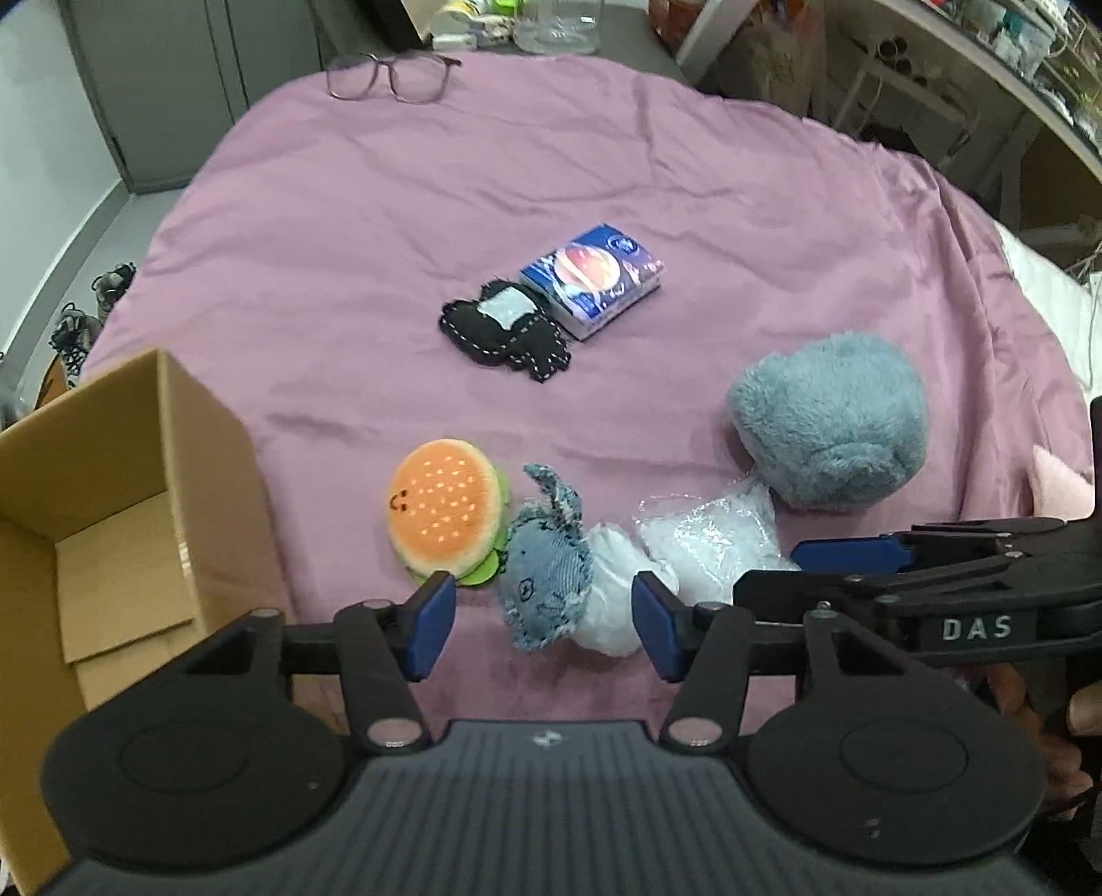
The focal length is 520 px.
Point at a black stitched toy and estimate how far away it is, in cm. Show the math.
Location: (499, 328)
Edges: (468, 356), (545, 316)
Size in the image = √((545 − 468)² + (356 − 316)²) = 87 px
Actual size ≈ 4.6 cm
Distance from the camera = focal length × actual size / size in the image = 520 × 4.6 / 87 = 27.5 cm
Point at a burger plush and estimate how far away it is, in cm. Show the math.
Location: (445, 495)
Edges: (386, 502), (503, 517)
Size in the image = √((503 − 386)² + (517 − 502)²) = 118 px
Actual size ≈ 5.0 cm
Distance from the camera = focal length × actual size / size in the image = 520 × 5.0 / 118 = 22.0 cm
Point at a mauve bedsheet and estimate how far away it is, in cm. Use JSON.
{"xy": [300, 275], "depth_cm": 28.2}
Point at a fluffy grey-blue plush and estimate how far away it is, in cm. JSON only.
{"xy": [832, 418], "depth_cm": 18.2}
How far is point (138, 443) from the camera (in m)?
0.17
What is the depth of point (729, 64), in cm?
68.2
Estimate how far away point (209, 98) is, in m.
0.79
